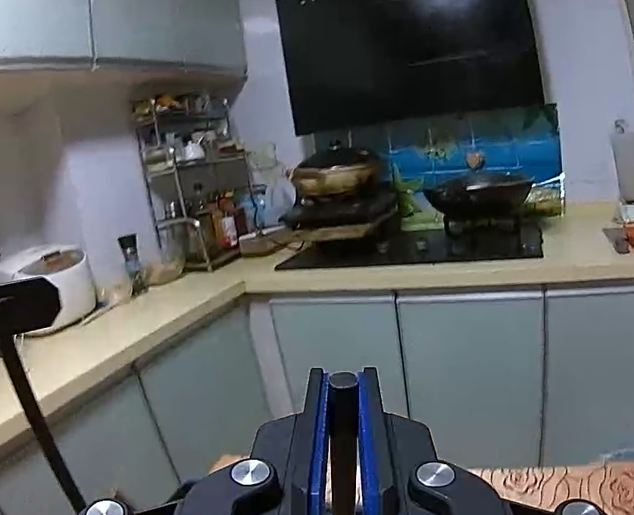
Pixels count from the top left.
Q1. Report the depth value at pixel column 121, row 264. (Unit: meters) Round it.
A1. Close to 1.4 meters.

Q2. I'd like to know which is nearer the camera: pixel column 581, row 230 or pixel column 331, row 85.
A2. Pixel column 581, row 230 sits closer.

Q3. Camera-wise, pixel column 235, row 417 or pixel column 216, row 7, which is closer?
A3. It's pixel column 235, row 417.

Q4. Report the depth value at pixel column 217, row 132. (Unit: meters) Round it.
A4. Roughly 1.7 meters from the viewpoint.

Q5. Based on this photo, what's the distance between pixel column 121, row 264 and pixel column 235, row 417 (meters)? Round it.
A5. They're about 0.6 meters apart.

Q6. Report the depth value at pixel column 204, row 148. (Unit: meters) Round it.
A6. Somewhere near 1.6 meters.

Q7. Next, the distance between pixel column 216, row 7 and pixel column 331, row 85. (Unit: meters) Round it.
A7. It's about 0.6 meters.

